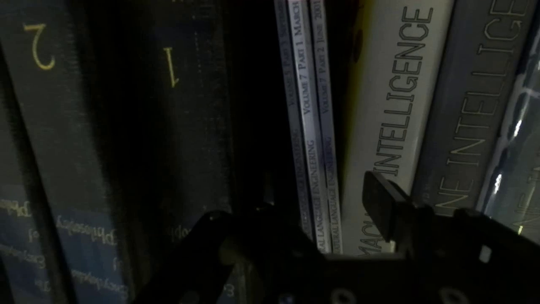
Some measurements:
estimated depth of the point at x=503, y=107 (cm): 16
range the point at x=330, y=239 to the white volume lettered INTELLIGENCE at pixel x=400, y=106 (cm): 9
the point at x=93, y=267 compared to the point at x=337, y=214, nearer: point at x=93, y=267
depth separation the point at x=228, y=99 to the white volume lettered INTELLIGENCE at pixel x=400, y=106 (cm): 6
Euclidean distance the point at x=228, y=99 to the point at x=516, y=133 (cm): 16
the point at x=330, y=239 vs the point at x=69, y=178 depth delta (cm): 4
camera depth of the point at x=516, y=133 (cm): 16
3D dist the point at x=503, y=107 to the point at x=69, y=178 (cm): 22
